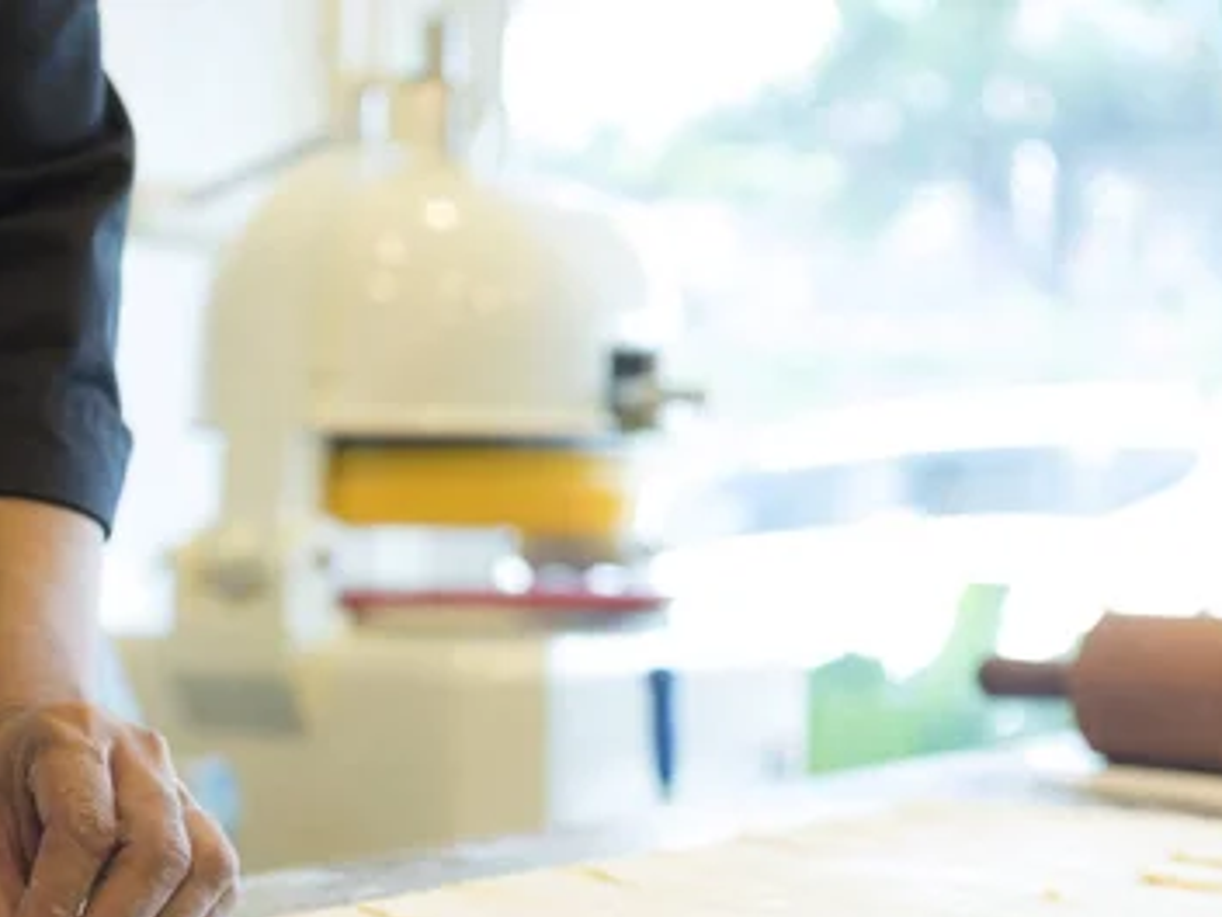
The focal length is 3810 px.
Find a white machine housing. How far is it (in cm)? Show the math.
Position in the image: (425, 369)
Opposite edges: (397, 92), (466, 835)
Size in pixels = sqrt((466 - 397)**2 + (835 - 92)**2) = 746 px
Actual size ~ 52.6 cm
Distance from the camera = focal length * actual size / size in pixels = 3810 * 52.6 / 746 = 268.6 cm
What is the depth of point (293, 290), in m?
2.697
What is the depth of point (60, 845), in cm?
145.8
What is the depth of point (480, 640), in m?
2.650
